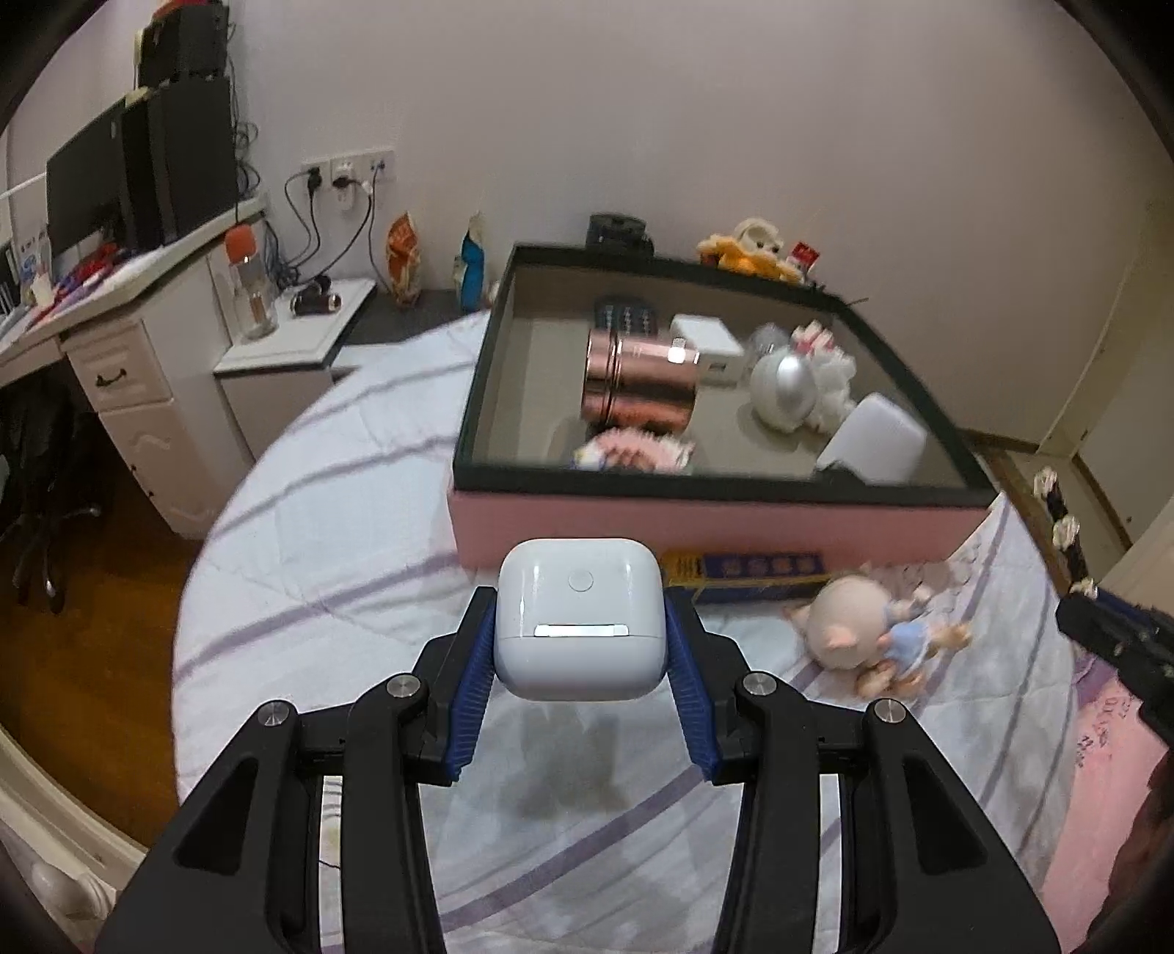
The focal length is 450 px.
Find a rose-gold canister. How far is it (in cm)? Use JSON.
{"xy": [637, 382], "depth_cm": 19.8}
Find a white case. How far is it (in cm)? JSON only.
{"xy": [580, 607], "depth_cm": 10.1}
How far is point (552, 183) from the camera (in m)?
0.89
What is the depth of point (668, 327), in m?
0.34
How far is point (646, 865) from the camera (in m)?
0.11
